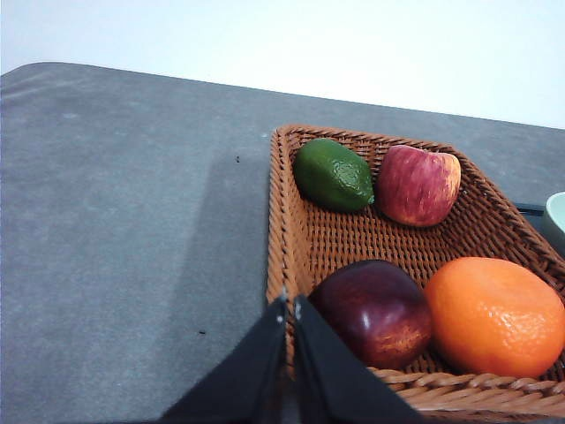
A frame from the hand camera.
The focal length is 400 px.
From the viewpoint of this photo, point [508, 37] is 26.6 in away.
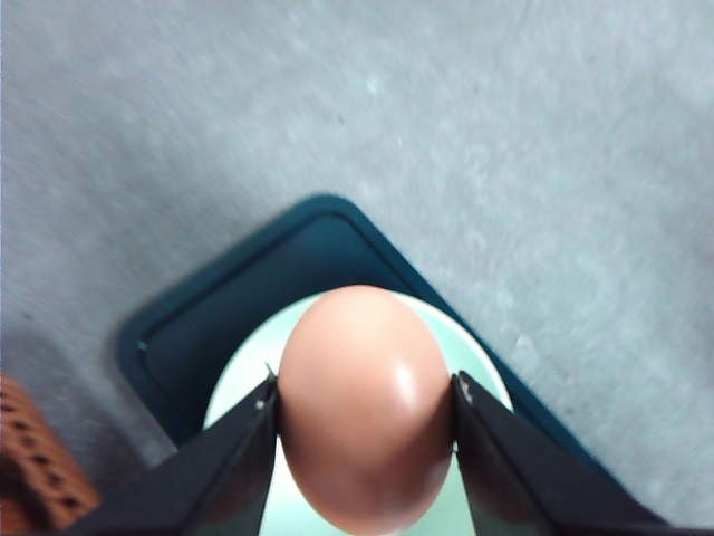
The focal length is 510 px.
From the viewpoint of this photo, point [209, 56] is 14.4 in away.
